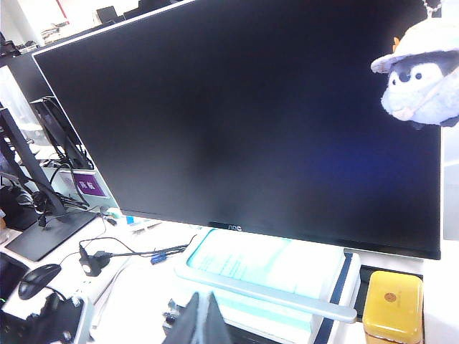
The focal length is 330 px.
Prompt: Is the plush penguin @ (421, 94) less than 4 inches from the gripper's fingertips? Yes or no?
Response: No

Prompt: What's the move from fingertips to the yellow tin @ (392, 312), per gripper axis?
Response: Right: 7.4 inches; down: 9.9 inches; forward: 6.9 inches

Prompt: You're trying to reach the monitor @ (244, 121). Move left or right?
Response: Right

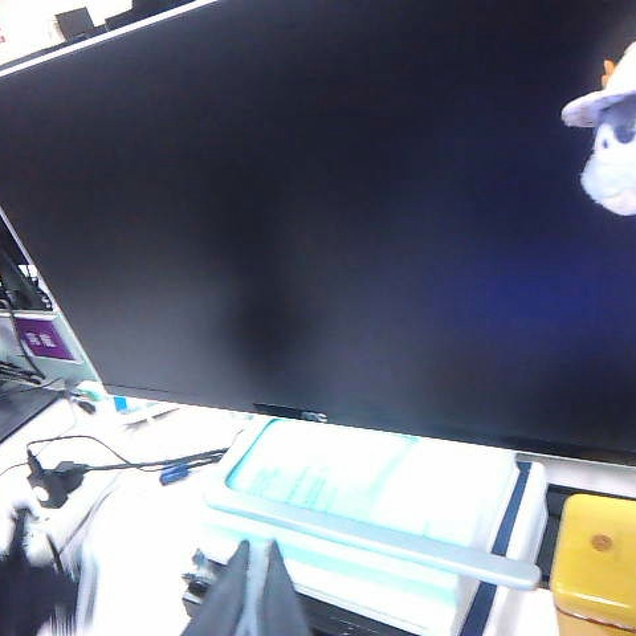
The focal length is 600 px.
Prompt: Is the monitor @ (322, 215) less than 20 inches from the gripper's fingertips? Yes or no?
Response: Yes

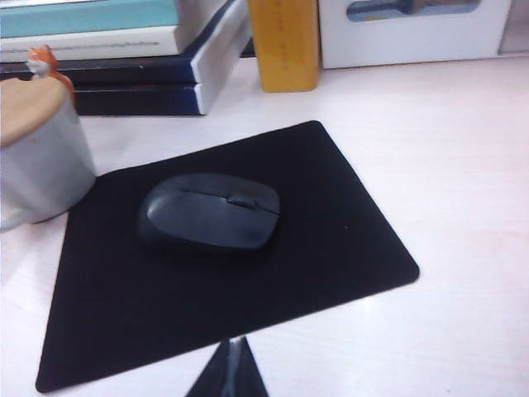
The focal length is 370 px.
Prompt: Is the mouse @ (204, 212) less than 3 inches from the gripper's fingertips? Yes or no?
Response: No

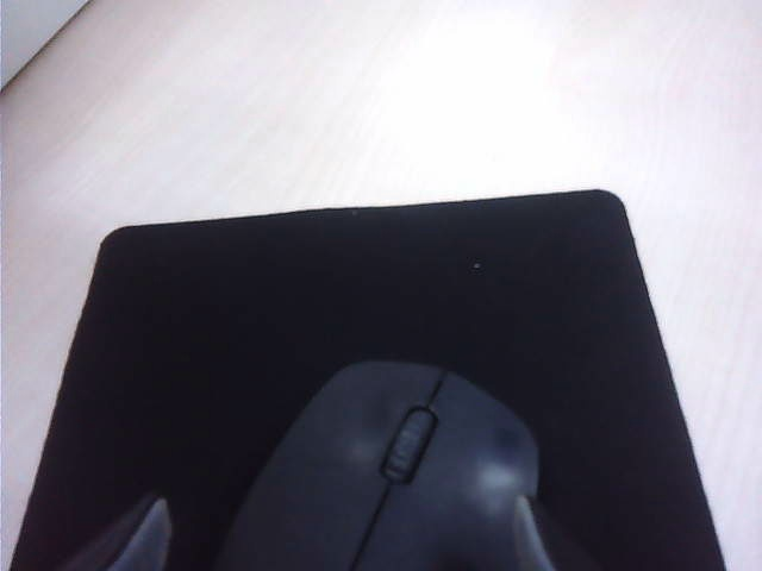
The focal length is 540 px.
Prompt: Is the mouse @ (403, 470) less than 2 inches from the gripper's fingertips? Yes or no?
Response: Yes

